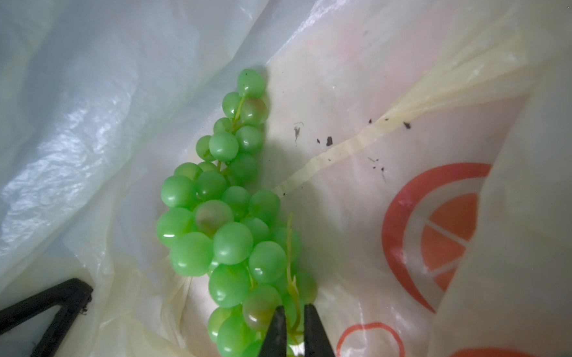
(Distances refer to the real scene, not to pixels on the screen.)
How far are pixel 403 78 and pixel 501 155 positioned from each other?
51mm

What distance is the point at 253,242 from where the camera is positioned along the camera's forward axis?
4.44 inches

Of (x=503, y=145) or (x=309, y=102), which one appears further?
(x=309, y=102)

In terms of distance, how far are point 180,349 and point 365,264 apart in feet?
0.560

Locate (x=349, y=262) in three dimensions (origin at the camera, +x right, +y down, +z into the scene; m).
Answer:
(0.035, 0.044, 0.119)

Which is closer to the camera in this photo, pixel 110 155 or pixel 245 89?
pixel 110 155

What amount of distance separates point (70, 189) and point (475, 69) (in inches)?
7.06

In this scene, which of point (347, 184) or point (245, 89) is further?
point (245, 89)

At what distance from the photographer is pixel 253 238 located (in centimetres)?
11.4

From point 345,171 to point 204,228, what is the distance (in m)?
0.082

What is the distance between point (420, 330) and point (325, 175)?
0.280ft

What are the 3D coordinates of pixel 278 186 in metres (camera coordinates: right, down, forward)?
(-0.005, 0.006, 0.149)

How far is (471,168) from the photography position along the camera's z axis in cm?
9.2

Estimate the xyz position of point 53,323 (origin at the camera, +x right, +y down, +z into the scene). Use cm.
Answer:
(-15.1, 8.8, 14.0)

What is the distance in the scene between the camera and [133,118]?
92 mm

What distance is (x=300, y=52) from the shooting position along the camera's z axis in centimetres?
14.4

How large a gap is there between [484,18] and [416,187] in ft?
0.230

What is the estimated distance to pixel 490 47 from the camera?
9.1 cm

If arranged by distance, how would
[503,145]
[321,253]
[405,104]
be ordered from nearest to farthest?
[503,145]
[405,104]
[321,253]

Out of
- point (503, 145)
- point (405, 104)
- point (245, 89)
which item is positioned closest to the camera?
point (503, 145)

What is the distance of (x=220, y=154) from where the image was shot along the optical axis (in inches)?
5.65

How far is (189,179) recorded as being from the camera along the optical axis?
13.5 cm

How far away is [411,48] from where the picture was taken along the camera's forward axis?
0.107 meters
